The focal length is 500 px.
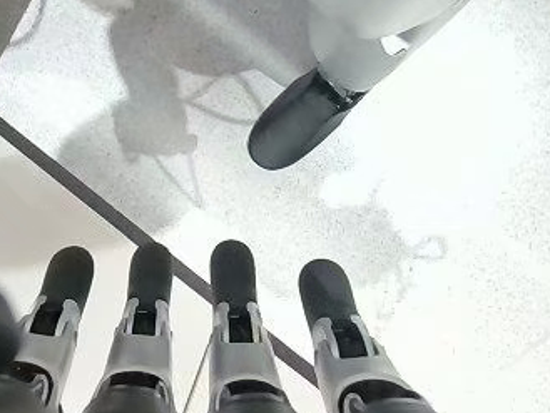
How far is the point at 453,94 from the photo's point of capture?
576 millimetres

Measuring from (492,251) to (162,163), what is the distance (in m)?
0.37

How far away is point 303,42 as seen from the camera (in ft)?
1.85

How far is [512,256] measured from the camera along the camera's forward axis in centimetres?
60.4

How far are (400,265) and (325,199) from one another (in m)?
0.11

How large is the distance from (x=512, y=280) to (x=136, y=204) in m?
0.42

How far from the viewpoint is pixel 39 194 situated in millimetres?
471

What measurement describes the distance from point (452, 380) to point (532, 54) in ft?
1.15

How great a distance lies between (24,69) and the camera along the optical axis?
1.878 feet

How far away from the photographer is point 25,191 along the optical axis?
0.46 m

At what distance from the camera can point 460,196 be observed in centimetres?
59.4

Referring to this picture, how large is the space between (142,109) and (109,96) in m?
0.04

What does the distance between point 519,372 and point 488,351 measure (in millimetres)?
40

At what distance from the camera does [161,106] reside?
577mm

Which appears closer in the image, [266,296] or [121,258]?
[121,258]

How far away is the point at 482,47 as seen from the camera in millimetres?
568

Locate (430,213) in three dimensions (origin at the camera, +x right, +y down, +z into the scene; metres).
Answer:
(0.161, 0.010, 0.597)

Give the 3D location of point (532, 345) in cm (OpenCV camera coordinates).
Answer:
(27.6, 15.6, 61.9)

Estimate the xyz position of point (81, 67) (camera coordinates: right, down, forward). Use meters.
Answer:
(-0.224, -0.164, 0.571)
